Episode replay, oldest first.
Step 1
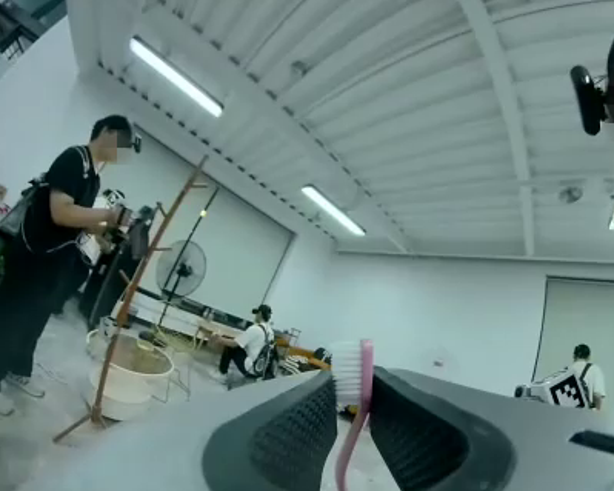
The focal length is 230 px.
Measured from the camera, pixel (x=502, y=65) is 0.9m away.
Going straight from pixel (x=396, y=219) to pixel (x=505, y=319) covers 2.1m.
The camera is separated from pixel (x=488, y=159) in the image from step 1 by 1.7m.
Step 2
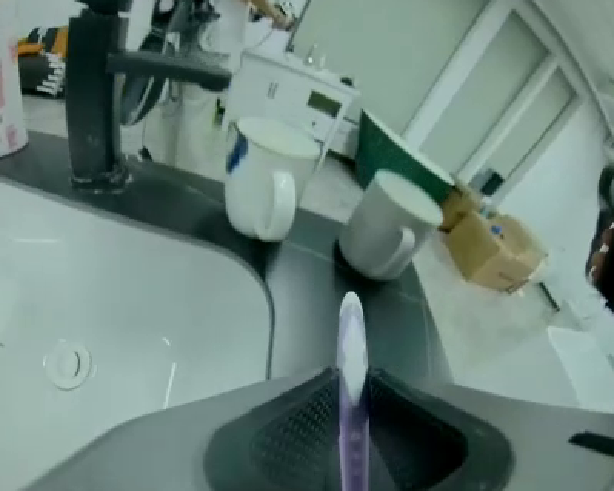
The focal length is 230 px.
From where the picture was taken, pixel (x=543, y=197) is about 2.6m away.
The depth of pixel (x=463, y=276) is 1.9m.
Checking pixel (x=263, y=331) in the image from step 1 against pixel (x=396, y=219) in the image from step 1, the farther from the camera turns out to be pixel (x=396, y=219) in the image from step 1.
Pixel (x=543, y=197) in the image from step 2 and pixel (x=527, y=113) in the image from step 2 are 1.5m apart.
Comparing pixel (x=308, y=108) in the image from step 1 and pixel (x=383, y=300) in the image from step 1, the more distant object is pixel (x=383, y=300) in the image from step 1.
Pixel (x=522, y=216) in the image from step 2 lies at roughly 2.8m from the camera.
